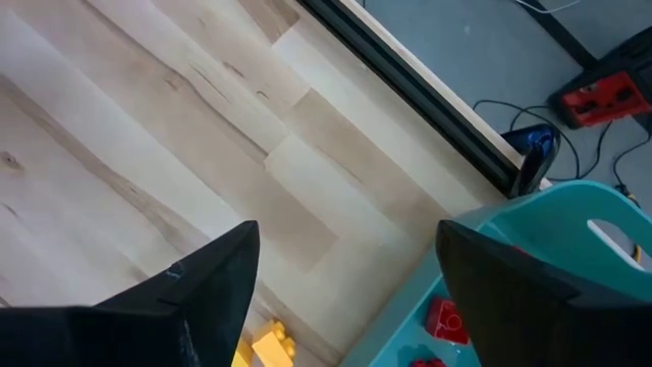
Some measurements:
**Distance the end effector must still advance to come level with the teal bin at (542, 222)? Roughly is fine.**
Around 0.15 meters

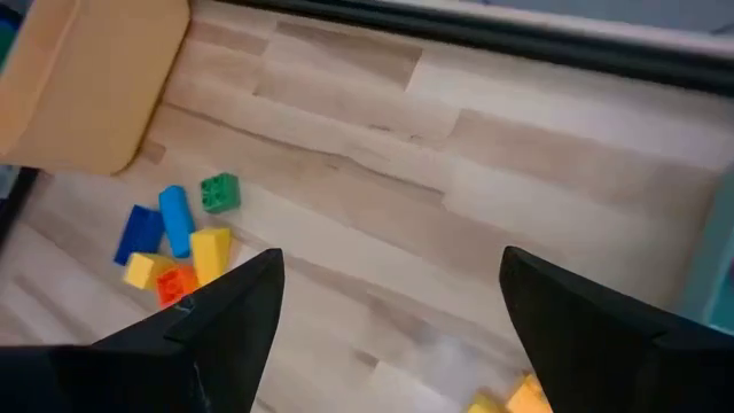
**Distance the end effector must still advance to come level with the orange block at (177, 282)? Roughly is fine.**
Around 0.21 meters

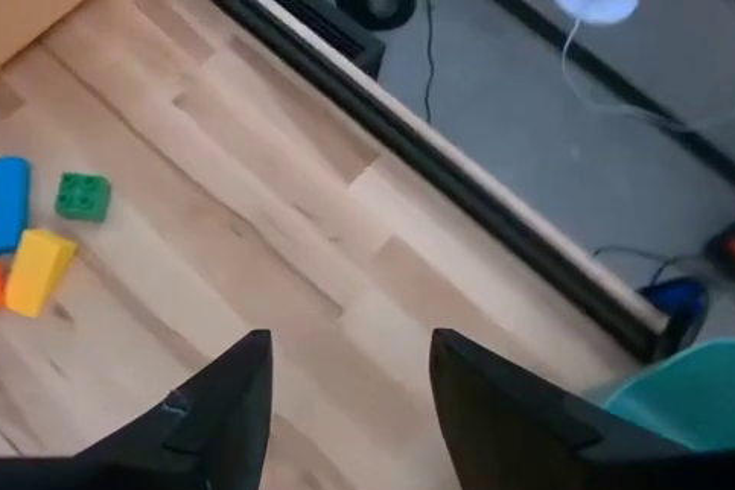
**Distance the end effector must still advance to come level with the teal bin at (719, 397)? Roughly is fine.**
Around 0.16 meters

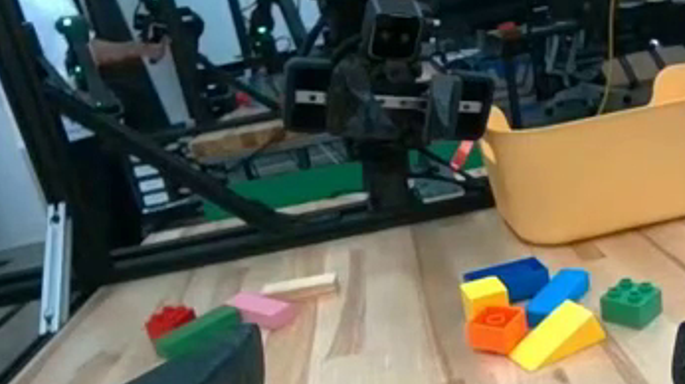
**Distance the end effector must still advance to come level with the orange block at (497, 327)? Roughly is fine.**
Around 0.31 meters

